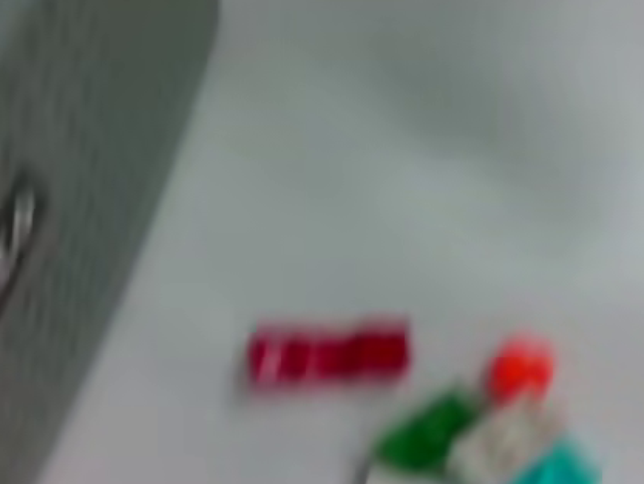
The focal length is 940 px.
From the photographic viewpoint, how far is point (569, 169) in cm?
32.1

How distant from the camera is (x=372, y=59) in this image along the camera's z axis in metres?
0.339

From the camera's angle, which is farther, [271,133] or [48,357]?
[271,133]

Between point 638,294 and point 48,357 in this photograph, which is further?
point 638,294

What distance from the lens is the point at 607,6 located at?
13.69 inches

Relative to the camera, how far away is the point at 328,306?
302 mm

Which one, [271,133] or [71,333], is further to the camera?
[271,133]

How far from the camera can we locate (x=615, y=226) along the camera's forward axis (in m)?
0.313

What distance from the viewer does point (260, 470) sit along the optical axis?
28.2cm

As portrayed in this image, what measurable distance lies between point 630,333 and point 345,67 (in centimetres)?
13.2

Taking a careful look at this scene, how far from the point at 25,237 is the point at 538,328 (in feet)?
0.539

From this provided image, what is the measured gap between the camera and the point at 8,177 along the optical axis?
0.195 m

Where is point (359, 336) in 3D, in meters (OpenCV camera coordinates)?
(0.011, 0.029, 0.291)

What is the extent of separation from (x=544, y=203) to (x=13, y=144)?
0.185 m

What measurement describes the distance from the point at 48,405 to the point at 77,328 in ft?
0.073

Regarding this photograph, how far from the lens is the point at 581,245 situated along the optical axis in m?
0.310

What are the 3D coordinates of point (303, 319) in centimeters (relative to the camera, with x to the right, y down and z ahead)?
(-0.6, 2.5, 30.0)

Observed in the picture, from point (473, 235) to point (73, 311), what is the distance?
0.133 m

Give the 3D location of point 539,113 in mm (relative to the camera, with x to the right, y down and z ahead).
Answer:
(75, -45, 330)

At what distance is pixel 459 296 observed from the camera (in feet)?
0.995
